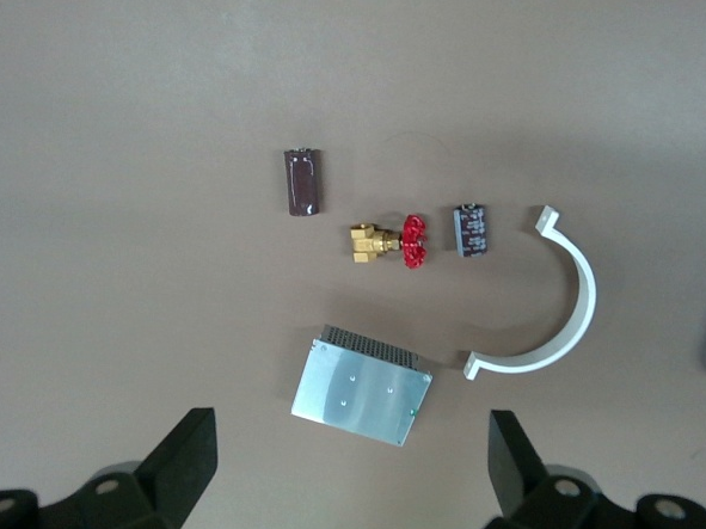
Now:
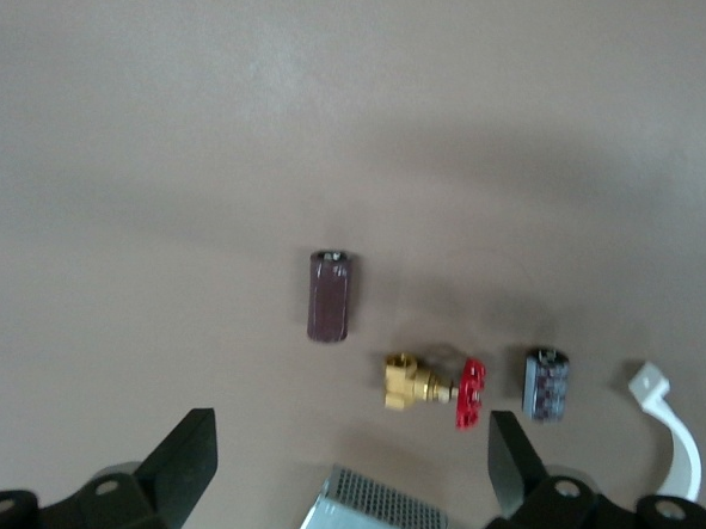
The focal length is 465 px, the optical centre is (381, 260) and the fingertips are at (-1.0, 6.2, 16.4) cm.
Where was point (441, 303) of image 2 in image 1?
[386, 181]
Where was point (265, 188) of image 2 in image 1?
[244, 108]
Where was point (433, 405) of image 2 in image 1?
[388, 253]
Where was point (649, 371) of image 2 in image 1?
[546, 210]
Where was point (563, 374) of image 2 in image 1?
[480, 216]
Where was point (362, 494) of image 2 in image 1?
[348, 341]
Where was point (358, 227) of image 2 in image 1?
[318, 129]
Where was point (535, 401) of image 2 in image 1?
[463, 240]
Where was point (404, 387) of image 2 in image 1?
[365, 244]
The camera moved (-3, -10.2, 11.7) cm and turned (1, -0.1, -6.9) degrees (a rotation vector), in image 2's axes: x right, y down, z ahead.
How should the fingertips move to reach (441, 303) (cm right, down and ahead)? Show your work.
Same point in image 1: (386, 181)
Lens distortion: small
Corrected for the turn = (386, 181) rotated by (-1, 0.1, 6.9) degrees = (396, 191)
Disparity in y = 191 - 303 = -112 px
Pixels from centre = 191 - 260 = -69 px
Depth = (focal length * move down - pixels from centre * move ahead) / disparity = (465 * (-10.2) - (-69) * 11.7) / (-112) = (-4743 - (-807.3)) / (-112) = -3935.7 / (-112) = 35.1 cm
Right of the camera = (x - centre x) * depth / focal length = (441 - 381) * 35.1 / 465 = 4.5 cm
Down from the camera = (y - centre y) * depth / focal length = (303 - 260) * 35.1 / 465 = 3.2 cm
From the fingertips = (right, down, depth) - fingertips = (4.5, 3.2, 35.1) - (-1.0, 6.2, 16.4) = (5.5, -3.0, 18.7) cm
Is that point where the fingertips would close? no
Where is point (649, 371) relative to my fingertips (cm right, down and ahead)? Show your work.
Same point in image 1: (546, 210)
Lens distortion: small
Corrected for the turn = (546, 210) rotated by (-1, 0.1, 6.9) degrees = (551, 238)
Disparity in y = 238 - 371 = -133 px
Pixels from centre = 238 - 260 = -22 px
Depth = (focal length * move down - pixels from centre * move ahead) / disparity = (465 * (-10.2) - (-22) * 11.7) / (-133) = (-4743 - (-257.4)) / (-133) = -4485.6 / (-133) = 33.7 cm
Right of the camera ~ 19.7 cm
Down from the camera ~ 8.2 cm
From the fingertips = (right, down, depth) - fingertips = (19.7, 8.2, 33.7) - (-1.0, 6.2, 16.4) = (20.7, 2.0, 17.3) cm
Is that point where the fingertips would close? no
